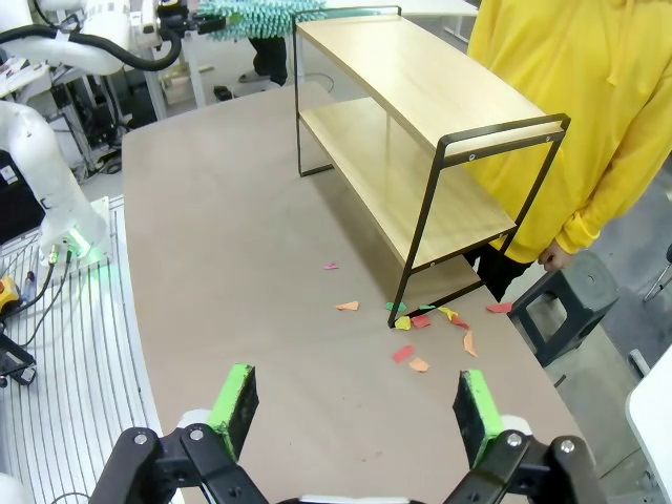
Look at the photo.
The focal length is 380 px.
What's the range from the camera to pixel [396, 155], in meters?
about 0.575m
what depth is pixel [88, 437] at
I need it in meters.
about 0.639m
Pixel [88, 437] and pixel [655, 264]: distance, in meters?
about 2.349m
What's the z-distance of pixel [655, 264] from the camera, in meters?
about 1.448m
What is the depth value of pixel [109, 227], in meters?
about 0.938m
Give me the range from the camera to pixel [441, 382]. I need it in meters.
about 0.520m
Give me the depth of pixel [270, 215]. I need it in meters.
about 0.755m
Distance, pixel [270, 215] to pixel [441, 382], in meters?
about 0.452m
